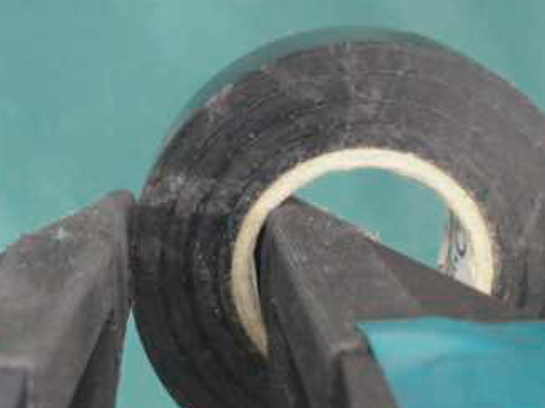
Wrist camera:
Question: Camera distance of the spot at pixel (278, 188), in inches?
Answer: ~5.1 inches

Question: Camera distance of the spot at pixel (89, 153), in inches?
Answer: ~14.5 inches

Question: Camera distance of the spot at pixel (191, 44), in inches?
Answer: ~14.4 inches

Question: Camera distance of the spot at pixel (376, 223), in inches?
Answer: ~14.5 inches

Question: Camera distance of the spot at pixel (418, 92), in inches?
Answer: ~5.0 inches

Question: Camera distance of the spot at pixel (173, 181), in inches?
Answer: ~5.1 inches

